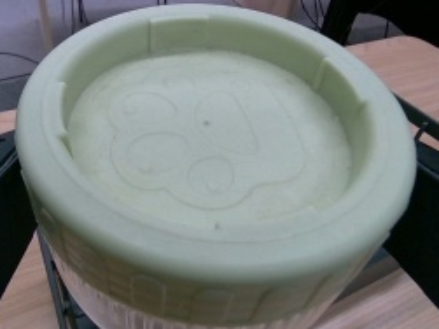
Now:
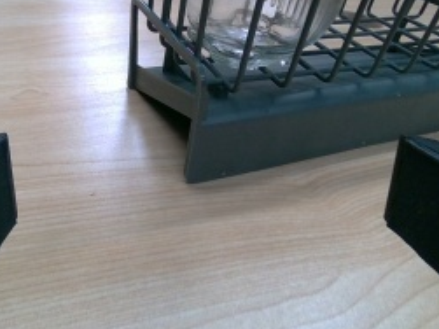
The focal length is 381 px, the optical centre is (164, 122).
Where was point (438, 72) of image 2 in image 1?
hidden
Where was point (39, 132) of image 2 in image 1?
out of view
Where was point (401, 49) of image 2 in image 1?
hidden
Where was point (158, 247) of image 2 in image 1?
out of view
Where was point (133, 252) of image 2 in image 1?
out of view
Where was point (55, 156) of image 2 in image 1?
out of view
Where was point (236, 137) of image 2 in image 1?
out of view
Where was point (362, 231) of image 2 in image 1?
out of view
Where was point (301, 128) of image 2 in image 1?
out of view
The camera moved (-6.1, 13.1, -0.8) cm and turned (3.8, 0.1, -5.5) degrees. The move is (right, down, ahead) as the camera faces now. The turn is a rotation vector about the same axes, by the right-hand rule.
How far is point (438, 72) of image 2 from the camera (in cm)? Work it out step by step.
Same point in image 1: hidden, so can't triangulate
Depth ≈ 22.3 cm
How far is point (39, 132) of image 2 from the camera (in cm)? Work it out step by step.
Same point in image 1: out of view, so can't triangulate
Depth ≈ 20.4 cm
